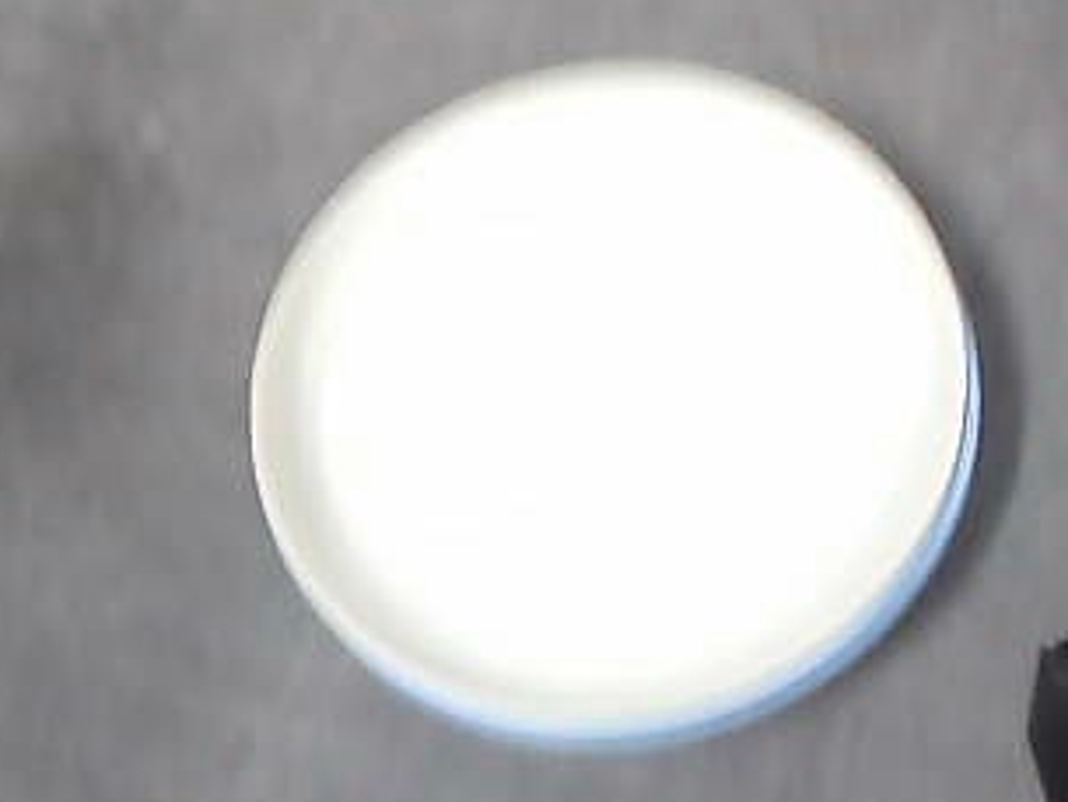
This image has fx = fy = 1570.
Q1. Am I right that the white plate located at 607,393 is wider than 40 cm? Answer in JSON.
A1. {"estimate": false}

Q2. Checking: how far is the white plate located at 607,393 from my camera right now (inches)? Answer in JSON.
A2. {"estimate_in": 18.7}

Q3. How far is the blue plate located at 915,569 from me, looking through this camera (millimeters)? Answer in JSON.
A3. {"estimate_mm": 404}

